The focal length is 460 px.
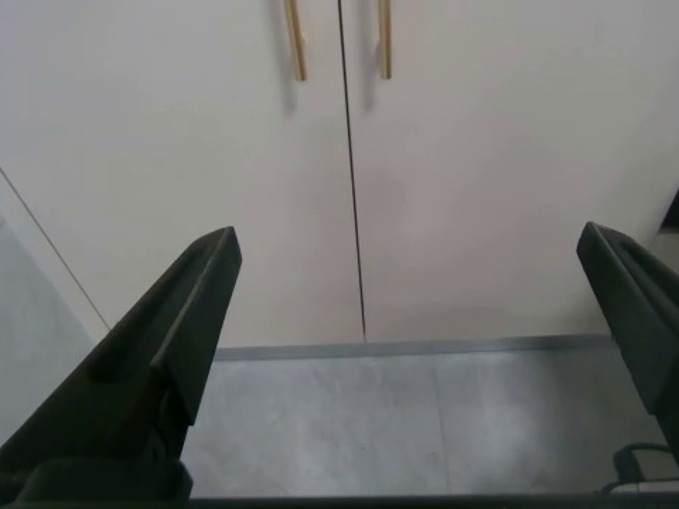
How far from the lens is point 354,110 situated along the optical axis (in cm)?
47.5

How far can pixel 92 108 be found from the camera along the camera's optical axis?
0.478 m

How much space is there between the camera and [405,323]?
2.310ft

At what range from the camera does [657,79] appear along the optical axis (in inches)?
17.52

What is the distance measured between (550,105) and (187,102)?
37.0 cm

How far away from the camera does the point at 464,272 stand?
2.067 ft

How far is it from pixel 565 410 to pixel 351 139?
0.569 m

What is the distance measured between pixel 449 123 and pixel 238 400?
565 millimetres

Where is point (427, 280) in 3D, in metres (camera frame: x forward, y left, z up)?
(0.641, -0.124, -0.037)

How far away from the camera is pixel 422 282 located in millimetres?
643

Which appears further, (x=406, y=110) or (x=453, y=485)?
(x=453, y=485)

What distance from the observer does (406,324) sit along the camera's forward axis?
70.7cm

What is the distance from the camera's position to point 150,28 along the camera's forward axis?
42.6cm

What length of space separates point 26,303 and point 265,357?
0.367 metres

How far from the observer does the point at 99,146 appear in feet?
1.660

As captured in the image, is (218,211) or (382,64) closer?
(382,64)

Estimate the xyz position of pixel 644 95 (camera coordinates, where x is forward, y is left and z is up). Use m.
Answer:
(0.457, -0.317, 0.166)

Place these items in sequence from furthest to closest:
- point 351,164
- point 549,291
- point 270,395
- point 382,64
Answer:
point 270,395 > point 549,291 > point 351,164 > point 382,64

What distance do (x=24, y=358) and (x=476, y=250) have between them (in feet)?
1.941

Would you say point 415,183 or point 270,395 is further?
point 270,395

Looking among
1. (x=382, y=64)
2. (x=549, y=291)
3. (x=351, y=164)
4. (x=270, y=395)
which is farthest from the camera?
(x=270, y=395)

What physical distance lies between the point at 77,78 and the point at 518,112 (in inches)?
17.14

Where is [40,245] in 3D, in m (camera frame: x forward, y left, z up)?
(0.599, 0.368, 0.011)
